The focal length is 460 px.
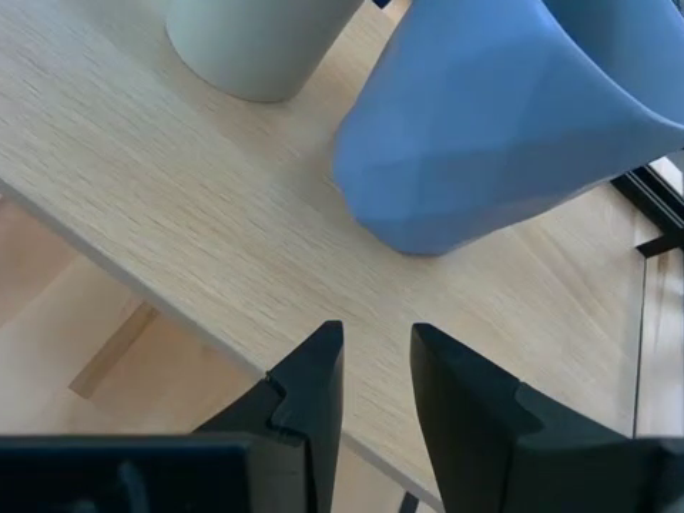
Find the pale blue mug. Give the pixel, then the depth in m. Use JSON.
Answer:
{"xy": [520, 128], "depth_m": 0.113}

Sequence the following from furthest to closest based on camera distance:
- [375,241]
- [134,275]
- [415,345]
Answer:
[375,241] > [134,275] > [415,345]

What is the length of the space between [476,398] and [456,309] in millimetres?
119

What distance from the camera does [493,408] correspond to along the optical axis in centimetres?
6.5

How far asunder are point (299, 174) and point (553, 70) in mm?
97

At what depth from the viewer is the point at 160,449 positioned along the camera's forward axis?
0.034 metres

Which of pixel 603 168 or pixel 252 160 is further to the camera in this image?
pixel 252 160

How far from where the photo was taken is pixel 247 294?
146 millimetres

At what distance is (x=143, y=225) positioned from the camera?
0.138 m

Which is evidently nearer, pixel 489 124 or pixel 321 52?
pixel 489 124

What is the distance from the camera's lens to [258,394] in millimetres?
69

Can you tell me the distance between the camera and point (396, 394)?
15.7 cm

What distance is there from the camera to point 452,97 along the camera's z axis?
12.2 cm

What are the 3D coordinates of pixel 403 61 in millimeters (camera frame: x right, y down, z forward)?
(18, -56, 133)

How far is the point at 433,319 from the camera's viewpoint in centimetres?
17.8

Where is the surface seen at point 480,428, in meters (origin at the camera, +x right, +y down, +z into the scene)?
(0.020, 0.025, 0.067)

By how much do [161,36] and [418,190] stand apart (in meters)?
0.110

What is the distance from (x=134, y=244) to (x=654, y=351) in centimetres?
25.7
